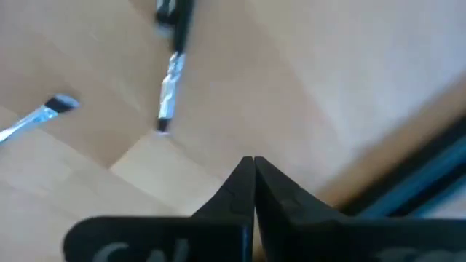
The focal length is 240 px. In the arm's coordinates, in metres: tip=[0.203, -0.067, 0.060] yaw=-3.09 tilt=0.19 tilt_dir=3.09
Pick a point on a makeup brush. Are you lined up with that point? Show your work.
Makeup brush: at (62, 102)
Spot straight below the gripper: (229, 120)
Offset right in the image ≈ -0.105 m
Offset up in the image ≈ 0.019 m
Image right, in the arm's axes = (cos(yaw), sin(yaw)) = (cos(-3.09), sin(-3.09)) = (-0.999, -0.052)
Image up, in the arm's axes = (-sin(yaw), cos(yaw)) = (0.052, -0.999)
Move = offset right × image right + offset up × image up = -0.105 × (-0.999, -0.052) + 0.019 × (0.052, -0.999) = (0.106, -0.014) m
Goal = tip + move = (0.203, -0.067) + (0.106, -0.014) = (0.309, -0.081) m
Distance to move = √(0.106² + (-0.014)²) = 0.107 m
Lined up (within 0.02 m)? 0.107 ≥ 0.02, so no
